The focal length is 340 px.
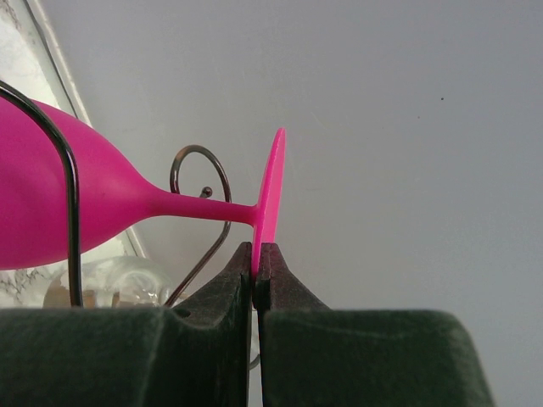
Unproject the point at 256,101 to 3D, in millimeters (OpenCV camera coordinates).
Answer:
(-22, -137, 440)

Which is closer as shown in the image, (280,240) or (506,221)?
(506,221)

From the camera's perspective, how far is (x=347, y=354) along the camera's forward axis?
0.032 m

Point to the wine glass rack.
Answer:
(226,187)

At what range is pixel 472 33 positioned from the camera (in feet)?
1.131

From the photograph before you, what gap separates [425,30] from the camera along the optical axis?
0.355m

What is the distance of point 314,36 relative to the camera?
1.273 ft

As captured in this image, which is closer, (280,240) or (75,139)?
(75,139)

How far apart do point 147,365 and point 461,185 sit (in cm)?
45.5

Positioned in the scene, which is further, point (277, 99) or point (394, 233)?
point (394, 233)

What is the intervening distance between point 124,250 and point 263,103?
0.336 metres

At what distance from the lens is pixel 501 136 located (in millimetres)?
377

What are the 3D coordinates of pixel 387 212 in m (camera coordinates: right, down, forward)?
(0.156, 0.010, 0.455)

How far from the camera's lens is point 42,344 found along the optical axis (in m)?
0.032

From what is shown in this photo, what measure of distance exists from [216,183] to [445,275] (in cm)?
35.8

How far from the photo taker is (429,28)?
1.160 ft

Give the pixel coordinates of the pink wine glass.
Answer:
[59,199]

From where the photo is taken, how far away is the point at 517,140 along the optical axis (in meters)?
0.374

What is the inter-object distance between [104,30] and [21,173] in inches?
16.86
